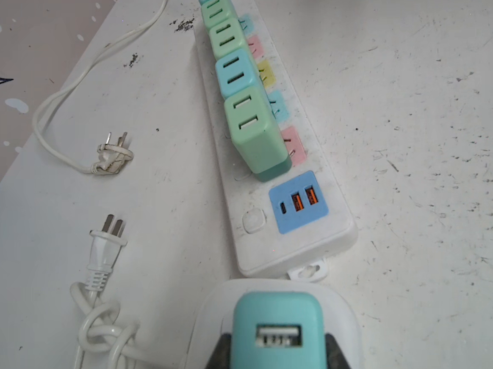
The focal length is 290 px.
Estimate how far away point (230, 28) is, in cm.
22.4
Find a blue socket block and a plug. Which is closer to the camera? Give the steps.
Blue socket block: at (296, 197), depth ≈ 19.0 cm
Plug: at (107, 243), depth ≈ 24.4 cm
Comparison: 19.0 < 24.4
Closer: blue socket block
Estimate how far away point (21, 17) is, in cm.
43.9
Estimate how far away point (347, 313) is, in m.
0.151
